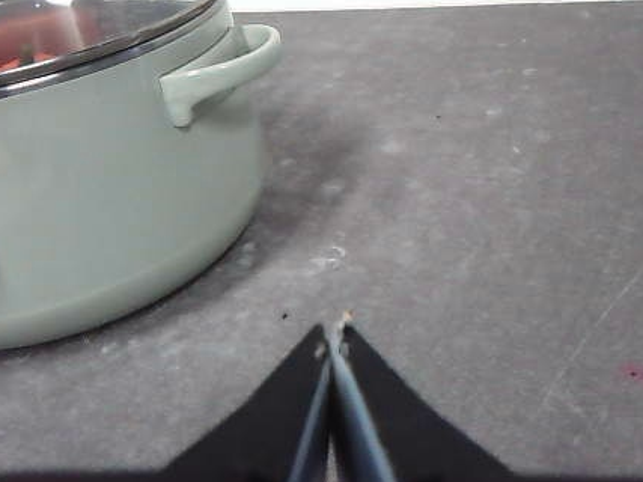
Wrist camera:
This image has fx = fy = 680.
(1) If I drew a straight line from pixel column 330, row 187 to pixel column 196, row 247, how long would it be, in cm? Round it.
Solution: approx 13 centimeters
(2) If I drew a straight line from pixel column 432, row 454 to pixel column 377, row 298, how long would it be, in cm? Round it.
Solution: approx 26 centimeters
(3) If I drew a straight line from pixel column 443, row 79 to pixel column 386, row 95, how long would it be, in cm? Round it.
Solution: approx 5 centimeters
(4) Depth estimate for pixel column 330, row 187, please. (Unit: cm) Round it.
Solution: The camera is 44 centimeters from pixel column 330, row 187.
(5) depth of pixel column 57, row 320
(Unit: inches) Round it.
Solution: Its depth is about 12 inches.
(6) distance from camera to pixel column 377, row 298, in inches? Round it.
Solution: Close to 13 inches.
